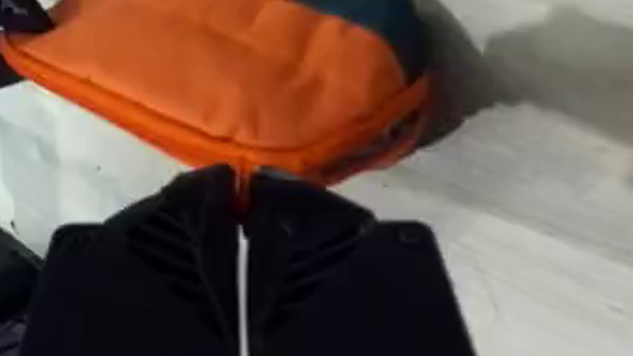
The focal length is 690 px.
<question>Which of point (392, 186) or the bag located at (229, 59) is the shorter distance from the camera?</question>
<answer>bag located at (229, 59)</answer>
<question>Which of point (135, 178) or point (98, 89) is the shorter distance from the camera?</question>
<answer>point (98, 89)</answer>
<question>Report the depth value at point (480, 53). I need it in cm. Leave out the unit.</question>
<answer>27.0</answer>
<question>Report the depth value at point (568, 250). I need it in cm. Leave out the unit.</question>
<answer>28.2</answer>
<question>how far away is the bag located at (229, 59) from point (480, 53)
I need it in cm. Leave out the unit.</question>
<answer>9.7</answer>
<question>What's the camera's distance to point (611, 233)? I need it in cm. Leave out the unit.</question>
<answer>26.8</answer>
